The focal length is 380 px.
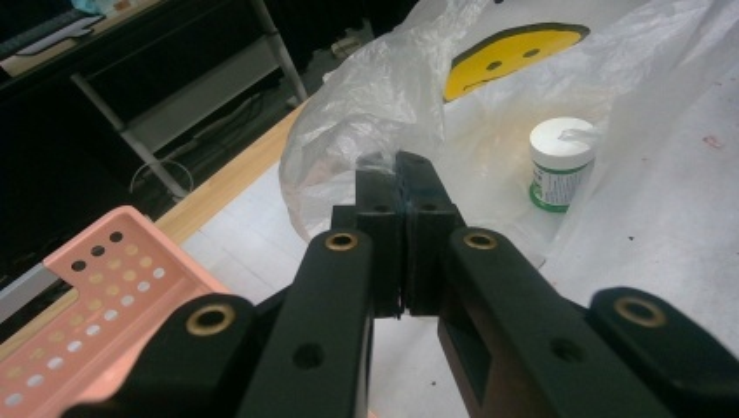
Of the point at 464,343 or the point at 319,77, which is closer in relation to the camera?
the point at 464,343

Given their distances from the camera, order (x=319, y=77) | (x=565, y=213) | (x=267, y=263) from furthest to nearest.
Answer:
(x=319, y=77) > (x=267, y=263) > (x=565, y=213)

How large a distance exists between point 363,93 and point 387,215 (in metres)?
0.079

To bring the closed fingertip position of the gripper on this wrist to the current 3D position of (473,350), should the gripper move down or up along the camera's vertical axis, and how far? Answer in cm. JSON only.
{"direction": "down", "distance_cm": 3.4}

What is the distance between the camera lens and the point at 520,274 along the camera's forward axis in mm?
69

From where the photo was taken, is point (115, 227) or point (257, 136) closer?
point (115, 227)

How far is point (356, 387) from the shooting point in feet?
0.159

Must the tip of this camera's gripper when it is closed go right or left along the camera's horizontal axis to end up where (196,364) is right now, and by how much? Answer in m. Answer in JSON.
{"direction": "left", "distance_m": 0.029}

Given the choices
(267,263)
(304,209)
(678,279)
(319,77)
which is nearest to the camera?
(304,209)

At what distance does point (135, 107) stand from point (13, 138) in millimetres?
376

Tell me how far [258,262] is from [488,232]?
0.269 m

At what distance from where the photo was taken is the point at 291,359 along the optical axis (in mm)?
51

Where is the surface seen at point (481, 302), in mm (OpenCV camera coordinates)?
(19, 16, 64)

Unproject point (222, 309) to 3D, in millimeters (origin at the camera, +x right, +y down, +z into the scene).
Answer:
(-25, 17, 63)

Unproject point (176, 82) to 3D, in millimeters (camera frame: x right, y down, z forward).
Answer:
(-776, -511, 1510)

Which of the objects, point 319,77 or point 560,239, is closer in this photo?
point 560,239

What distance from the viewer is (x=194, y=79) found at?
1.552 m

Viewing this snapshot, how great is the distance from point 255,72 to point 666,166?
68.24 inches

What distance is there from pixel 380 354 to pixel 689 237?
0.203 metres

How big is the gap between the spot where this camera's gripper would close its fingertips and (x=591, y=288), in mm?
182

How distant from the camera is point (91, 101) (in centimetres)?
129.6

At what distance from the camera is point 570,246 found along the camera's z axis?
0.249m

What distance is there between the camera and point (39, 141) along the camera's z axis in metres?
1.293

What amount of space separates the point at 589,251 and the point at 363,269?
224 mm

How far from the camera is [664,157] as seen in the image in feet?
0.901

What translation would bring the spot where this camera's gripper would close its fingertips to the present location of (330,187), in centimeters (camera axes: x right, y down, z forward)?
(-1.9, -0.4, 3.1)

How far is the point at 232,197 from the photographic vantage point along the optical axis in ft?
1.382
